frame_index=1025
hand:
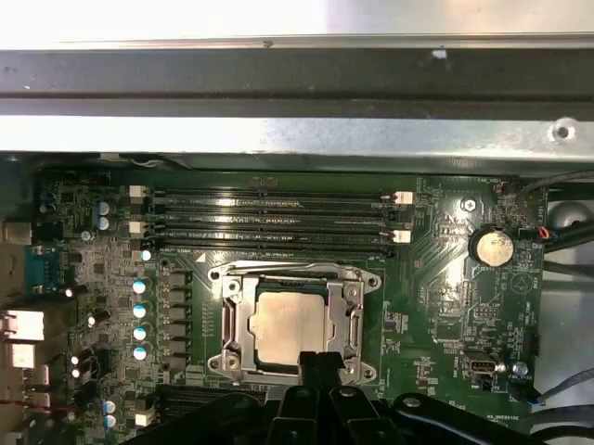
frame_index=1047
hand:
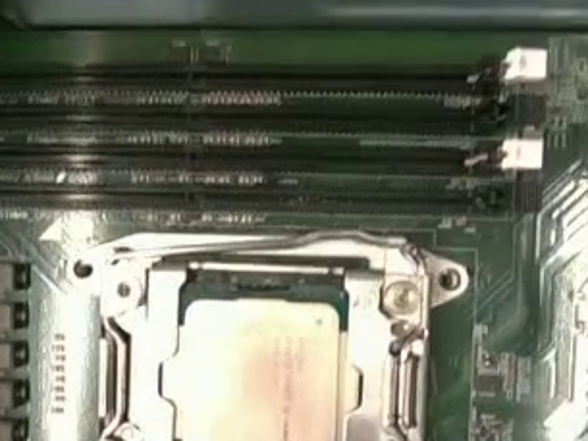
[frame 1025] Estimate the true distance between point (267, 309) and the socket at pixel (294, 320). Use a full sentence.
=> The distance separating point (267, 309) and the socket at pixel (294, 320) is roughly 1.7 cm.
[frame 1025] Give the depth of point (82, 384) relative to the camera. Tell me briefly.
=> The z-distance from the camera to point (82, 384) is 23.4 cm.
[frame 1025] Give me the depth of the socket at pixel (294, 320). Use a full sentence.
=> Relative to the camera, the socket at pixel (294, 320) sits at a depth of 21.6 cm.
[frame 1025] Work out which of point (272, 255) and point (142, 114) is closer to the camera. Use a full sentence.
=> When point (272, 255) and point (142, 114) are compared by distance to the camera, the closer is point (142, 114).
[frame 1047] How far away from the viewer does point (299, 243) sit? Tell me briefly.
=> Point (299, 243) sits 19.9 cm from the camera.
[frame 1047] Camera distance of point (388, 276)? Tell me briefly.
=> The z-distance from the camera to point (388, 276) is 19.6 cm.
